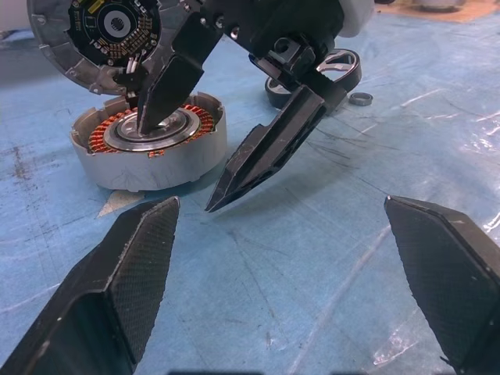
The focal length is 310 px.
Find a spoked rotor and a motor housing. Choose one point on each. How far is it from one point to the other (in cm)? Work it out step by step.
Spoked rotor: pixel (348, 69), depth ≈ 24.4 cm
Motor housing: pixel (161, 167), depth ≈ 16.4 cm
Difference in the image plane ≈ 15.1 cm
Depth difference = 24.4 − 16.4 = 8.0 cm
Total distance = √(difference in the image plane² + depth difference²) = √(15.1² + 8.0²) = 17.1 cm
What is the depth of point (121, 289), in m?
0.063
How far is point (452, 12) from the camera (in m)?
0.548
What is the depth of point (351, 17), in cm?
13.0
